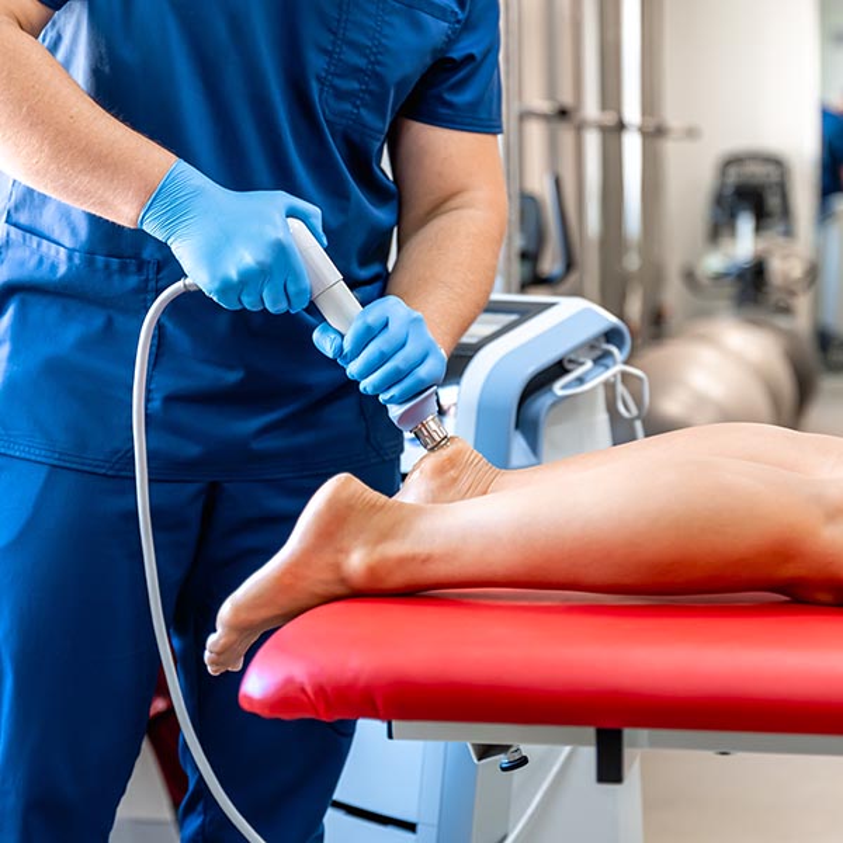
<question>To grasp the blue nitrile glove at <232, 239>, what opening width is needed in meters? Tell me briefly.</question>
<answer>Somewhere near 0.10 m.</answer>
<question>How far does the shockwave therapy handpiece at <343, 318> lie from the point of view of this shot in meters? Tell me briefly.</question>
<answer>Depth: 1.86 m.</answer>
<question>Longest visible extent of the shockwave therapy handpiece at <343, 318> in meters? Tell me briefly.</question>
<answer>Probably 0.24 m.</answer>
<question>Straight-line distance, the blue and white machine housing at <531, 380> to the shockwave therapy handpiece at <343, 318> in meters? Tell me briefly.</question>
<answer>That's roughly 0.58 m.</answer>
